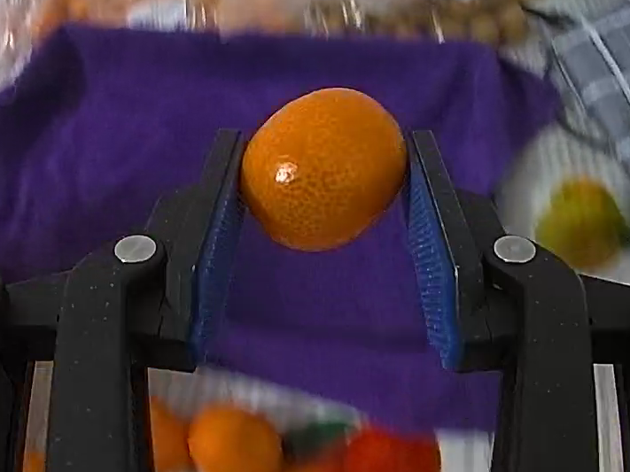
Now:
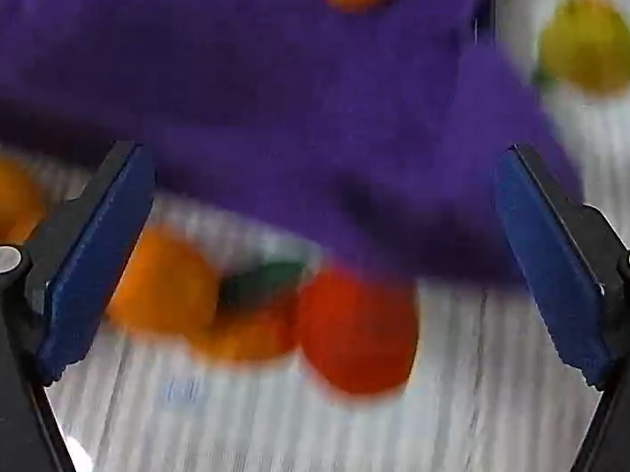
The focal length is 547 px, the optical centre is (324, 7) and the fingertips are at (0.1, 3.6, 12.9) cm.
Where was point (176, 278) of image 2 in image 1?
[245, 437]
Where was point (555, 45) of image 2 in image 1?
[550, 228]
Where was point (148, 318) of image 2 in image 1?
[223, 469]
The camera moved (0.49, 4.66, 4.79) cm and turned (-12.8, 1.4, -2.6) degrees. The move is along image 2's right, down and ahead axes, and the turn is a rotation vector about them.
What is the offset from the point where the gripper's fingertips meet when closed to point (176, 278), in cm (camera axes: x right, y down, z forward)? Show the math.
Match in image 1: (245, 437)
Lens distortion: too large to triangulate
Estimated depth ≈ 14.9 cm
Right of the camera ≈ -4.6 cm
Down from the camera ≈ 8.3 cm
From the fingertips = (right, down, depth) - fingertips = (-4.6, 8.3, 14.9) - (0.1, 3.6, 12.9) = (-4.7, 4.7, 2.0) cm
Would the fingertips close on that exact spot? no
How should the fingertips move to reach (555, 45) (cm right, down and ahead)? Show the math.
Match in image 1: (550, 228)
Lens distortion: too large to triangulate
Estimated depth ≈ 23.2 cm
Right of the camera ≈ 10.5 cm
Down from the camera ≈ 1.7 cm
From the fingertips = (right, down, depth) - fingertips = (10.5, 1.7, 23.2) - (0.1, 3.6, 12.9) = (10.4, -1.9, 10.3) cm
Would the fingertips close on that exact spot? no
